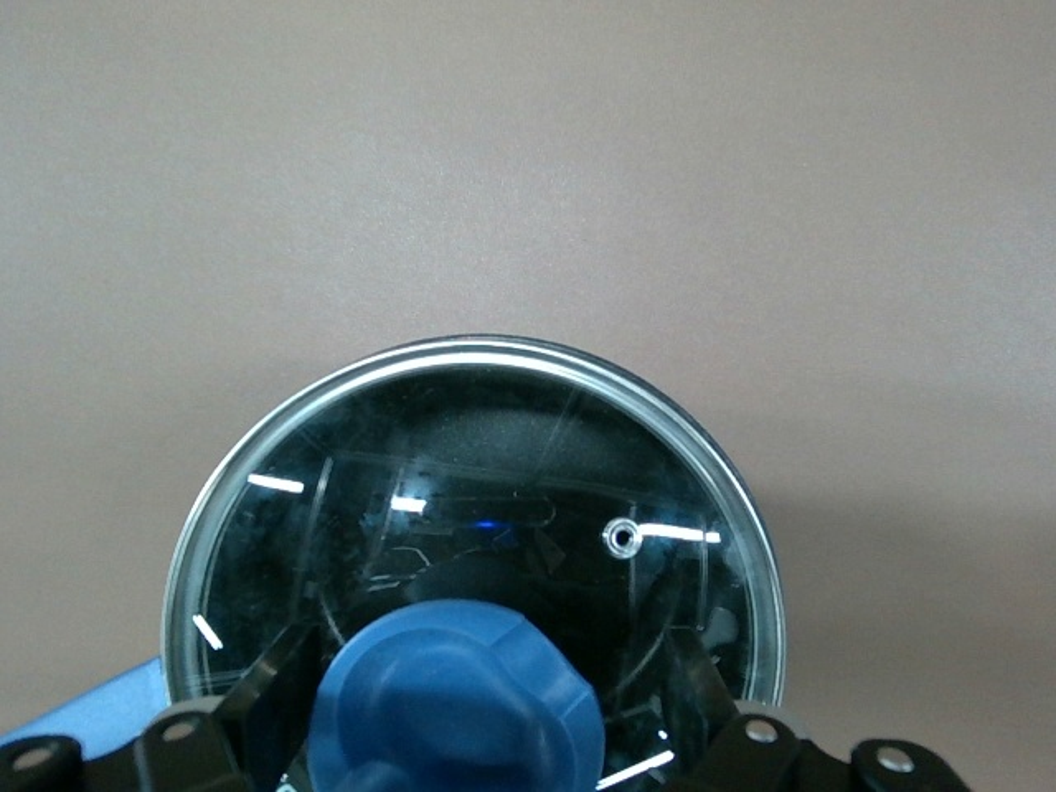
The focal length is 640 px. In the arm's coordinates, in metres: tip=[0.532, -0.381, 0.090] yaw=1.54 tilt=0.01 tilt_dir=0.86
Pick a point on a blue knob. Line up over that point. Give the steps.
Blue knob: at (449, 697)
Where the gripper would land: (493, 645)
Error right in the picture ≈ -0.007 m
Error up in the picture ≈ 0.005 m, ignoring height (the point only appears below the landing spot because of the viewpoint)
Picture right, in the arm's axes = (cos(yaw), sin(yaw)) = (cos(1.54), sin(1.54)) = (0.031, 1.000)
Picture up, in the arm's axes = (-sin(yaw), cos(yaw)) = (-1.000, 0.031)
Move = error right * picture right + error up * picture up = -0.007 * (0.031, 1.000) + 0.005 * (-1.000, 0.031) = (-0.005, -0.007) m
Target = tip + move = (0.532, -0.381) + (-0.005, -0.007) = (0.527, -0.388) m
Distance to move = sqrt((-0.005)^2 + (-0.007)^2) = 0.009 m
Lined up before moving (within 0.02 m)? 0.009 < 0.02, so yes
